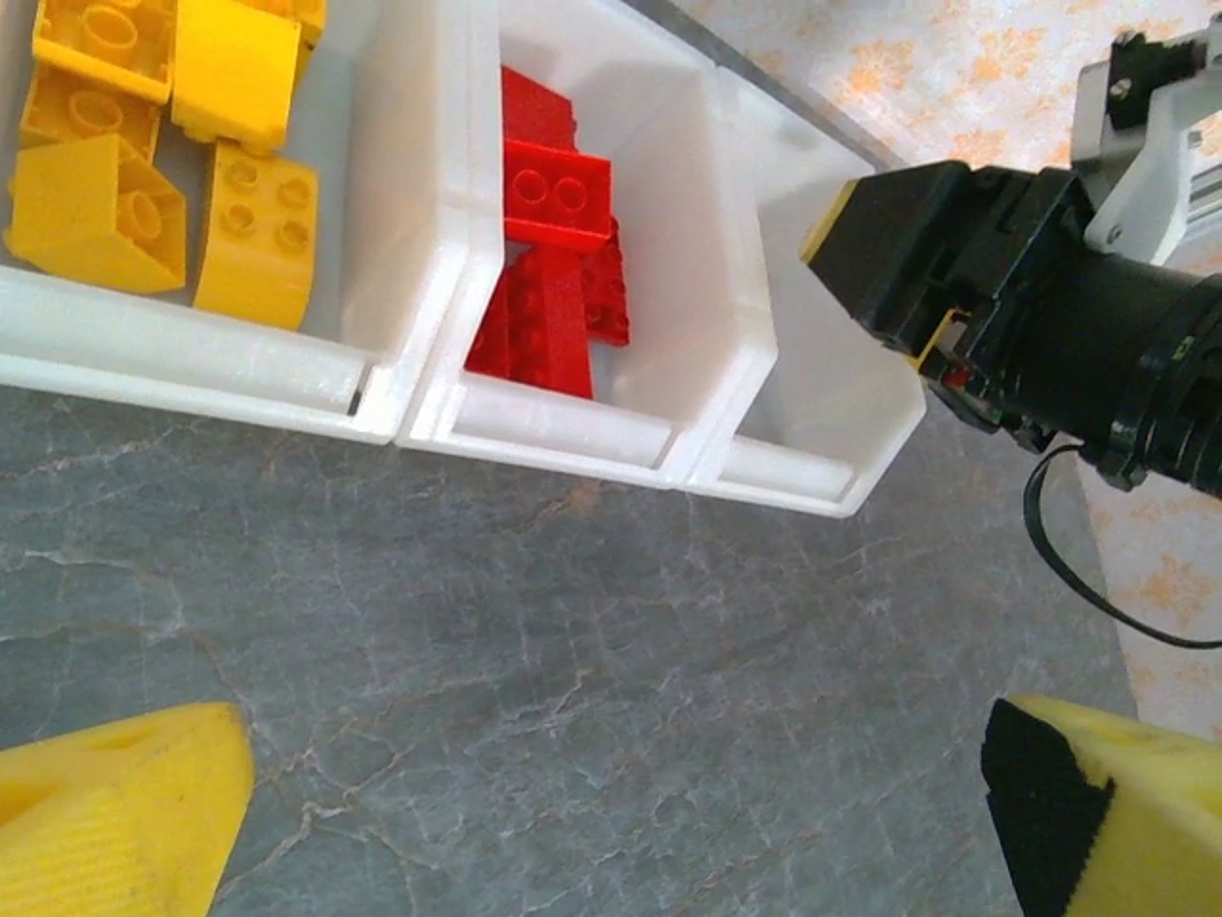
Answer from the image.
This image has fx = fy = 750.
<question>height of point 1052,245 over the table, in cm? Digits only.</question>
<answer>17.6</answer>
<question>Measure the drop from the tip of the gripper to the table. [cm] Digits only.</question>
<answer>16.2</answer>
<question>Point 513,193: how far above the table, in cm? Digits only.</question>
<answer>4.7</answer>
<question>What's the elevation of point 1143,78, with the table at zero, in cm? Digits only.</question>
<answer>20.6</answer>
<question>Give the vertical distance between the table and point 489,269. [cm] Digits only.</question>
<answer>7.9</answer>
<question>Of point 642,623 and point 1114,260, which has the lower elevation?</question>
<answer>point 642,623</answer>
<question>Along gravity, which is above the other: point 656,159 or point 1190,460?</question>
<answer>point 1190,460</answer>
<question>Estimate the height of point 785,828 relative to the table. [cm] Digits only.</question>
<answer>0.0</answer>
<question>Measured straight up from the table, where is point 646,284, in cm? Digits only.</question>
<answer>3.5</answer>
